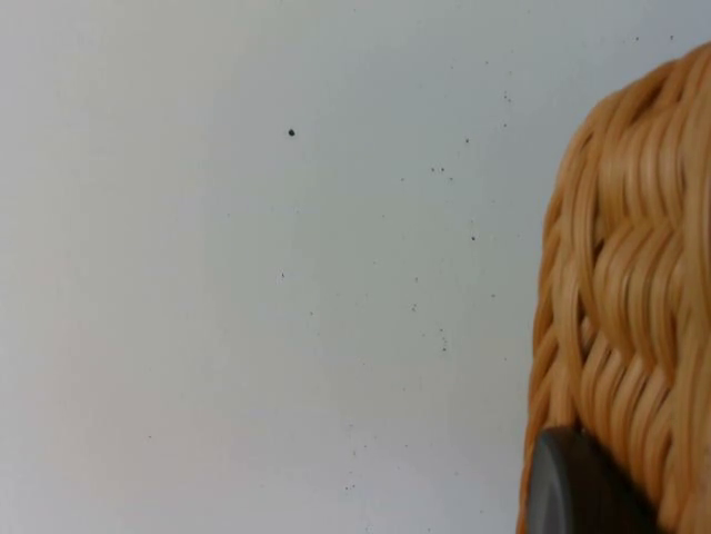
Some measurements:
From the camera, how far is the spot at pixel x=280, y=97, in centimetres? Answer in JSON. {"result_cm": 24.8}
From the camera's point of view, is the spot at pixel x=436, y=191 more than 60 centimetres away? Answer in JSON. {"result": false}
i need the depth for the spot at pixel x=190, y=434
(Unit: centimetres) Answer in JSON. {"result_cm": 23.8}
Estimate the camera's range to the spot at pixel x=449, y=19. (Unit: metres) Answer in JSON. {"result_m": 0.273}
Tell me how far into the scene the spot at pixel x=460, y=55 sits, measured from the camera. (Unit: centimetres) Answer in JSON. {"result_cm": 27.5}
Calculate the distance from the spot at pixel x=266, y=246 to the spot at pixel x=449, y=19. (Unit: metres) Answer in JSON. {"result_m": 0.118}
